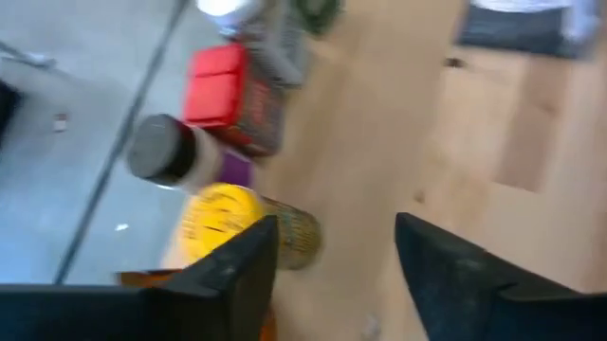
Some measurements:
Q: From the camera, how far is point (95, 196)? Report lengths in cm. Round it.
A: Maybe 175 centimeters.
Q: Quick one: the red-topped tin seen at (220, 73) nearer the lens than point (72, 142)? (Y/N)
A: Y
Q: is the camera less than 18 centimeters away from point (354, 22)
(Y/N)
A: N
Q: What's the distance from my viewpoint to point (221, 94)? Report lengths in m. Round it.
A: It's about 0.21 meters away.
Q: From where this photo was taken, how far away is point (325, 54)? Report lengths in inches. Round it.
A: Depth: 11 inches.
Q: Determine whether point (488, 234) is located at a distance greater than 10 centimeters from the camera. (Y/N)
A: Y
